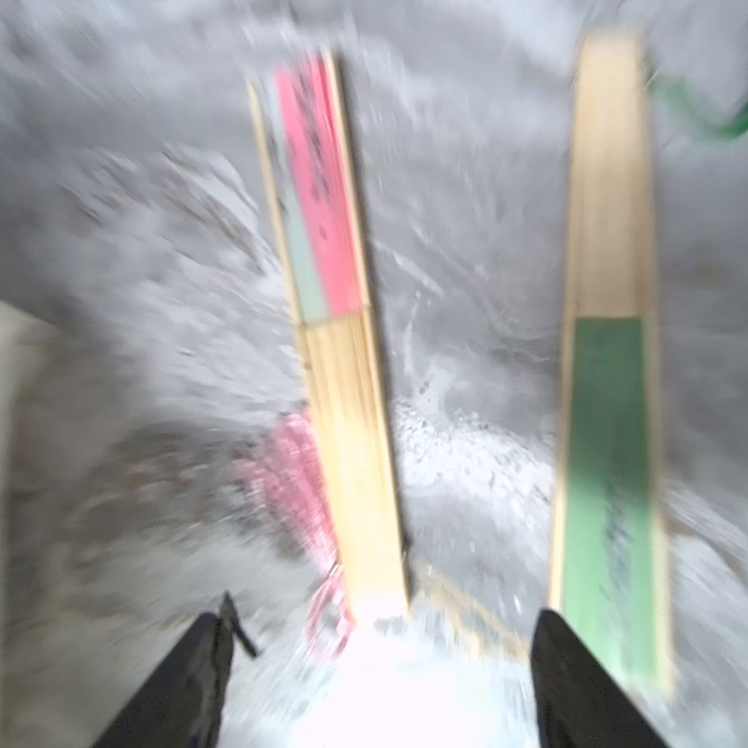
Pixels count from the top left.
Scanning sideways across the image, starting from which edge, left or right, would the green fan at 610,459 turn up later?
left
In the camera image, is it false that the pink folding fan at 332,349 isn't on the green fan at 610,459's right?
no
